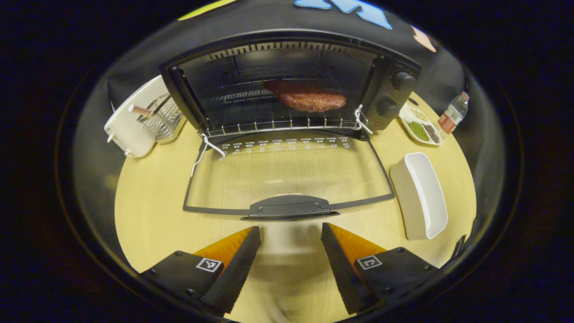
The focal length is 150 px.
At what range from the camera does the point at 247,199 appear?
194 millimetres

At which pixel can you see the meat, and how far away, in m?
[307,95], 0.171 m

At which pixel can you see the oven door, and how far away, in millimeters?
(287, 177), 210 millimeters

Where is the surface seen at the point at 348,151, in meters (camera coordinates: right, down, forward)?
(0.105, -0.027, 0.232)

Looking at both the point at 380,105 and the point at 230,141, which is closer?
the point at 380,105

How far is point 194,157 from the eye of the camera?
243 millimetres

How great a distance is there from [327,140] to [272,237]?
0.199m

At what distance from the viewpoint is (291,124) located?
0.209 m

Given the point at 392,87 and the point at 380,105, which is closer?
the point at 392,87

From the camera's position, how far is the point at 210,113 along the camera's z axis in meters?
0.186

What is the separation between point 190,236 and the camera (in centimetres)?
16.1

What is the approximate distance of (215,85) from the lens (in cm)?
14.7

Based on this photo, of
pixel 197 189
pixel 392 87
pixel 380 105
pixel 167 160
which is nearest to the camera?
pixel 392 87

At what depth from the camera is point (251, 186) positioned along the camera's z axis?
0.204 m

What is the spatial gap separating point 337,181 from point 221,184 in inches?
7.09

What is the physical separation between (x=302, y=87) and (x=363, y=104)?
0.097m

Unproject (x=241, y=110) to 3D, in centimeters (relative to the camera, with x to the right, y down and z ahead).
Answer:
(-6.8, -9.2, 19.2)

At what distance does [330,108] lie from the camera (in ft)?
0.578

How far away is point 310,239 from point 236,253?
0.107m
